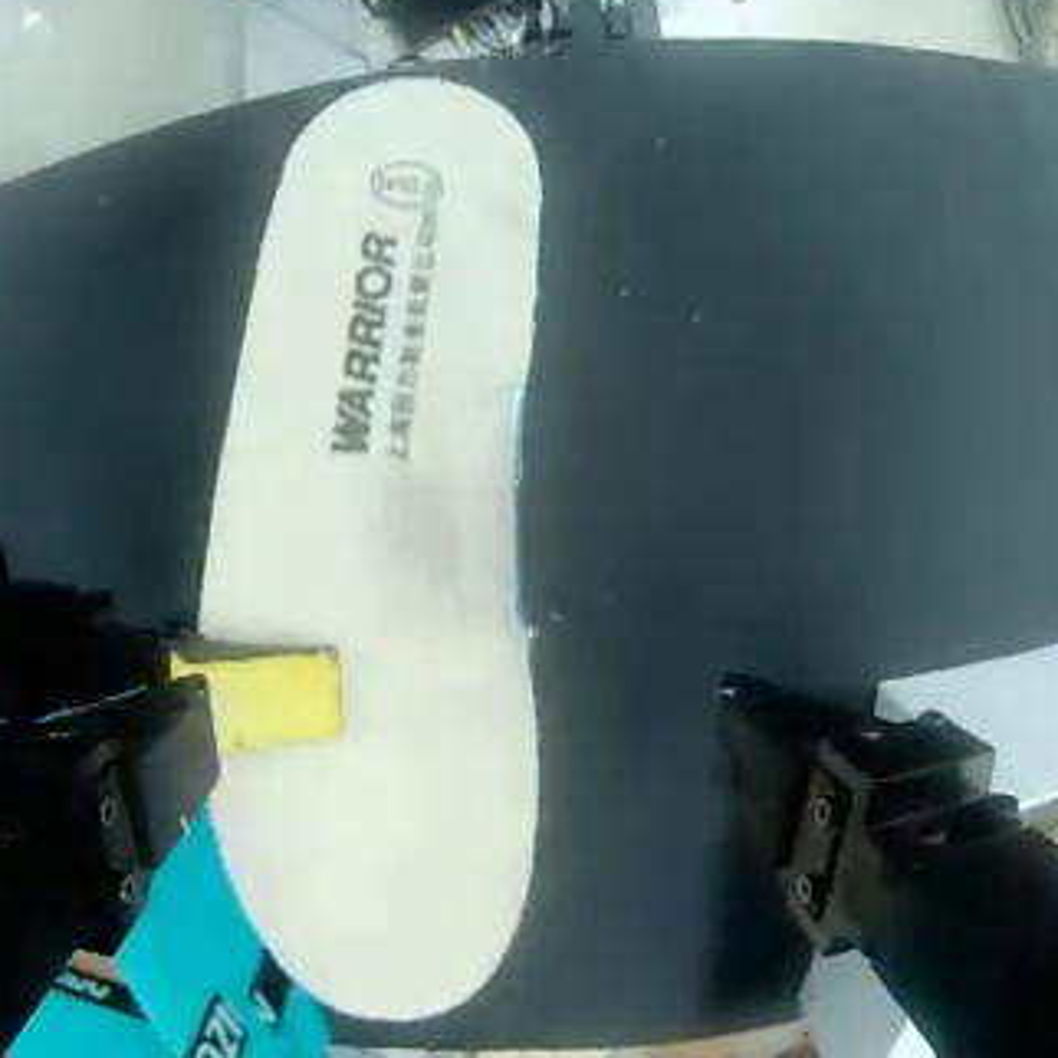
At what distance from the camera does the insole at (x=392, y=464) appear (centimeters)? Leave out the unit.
15.4
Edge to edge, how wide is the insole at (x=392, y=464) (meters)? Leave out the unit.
0.071
